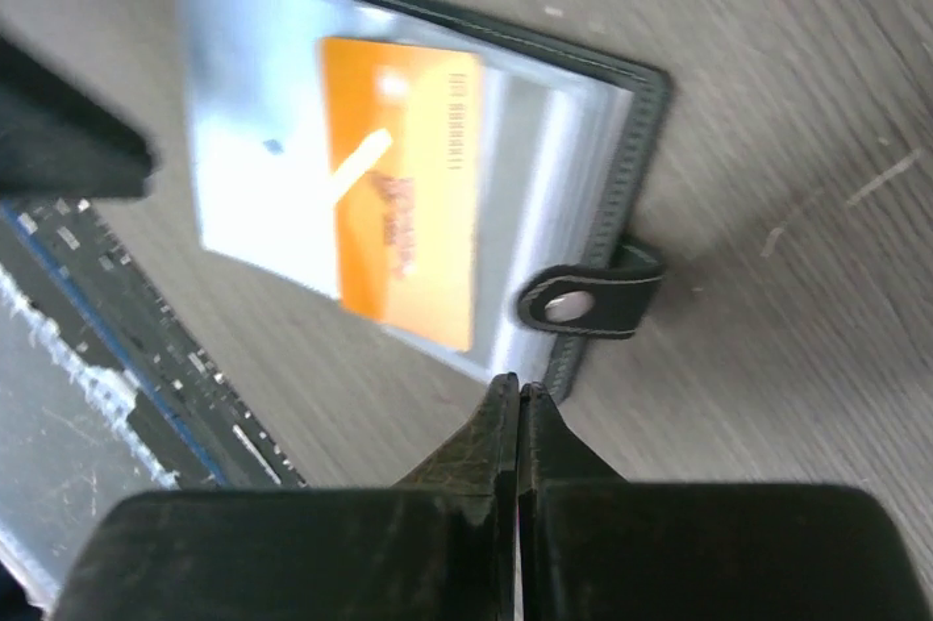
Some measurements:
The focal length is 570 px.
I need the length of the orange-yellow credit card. Around 83 mm
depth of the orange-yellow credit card Around 152 mm
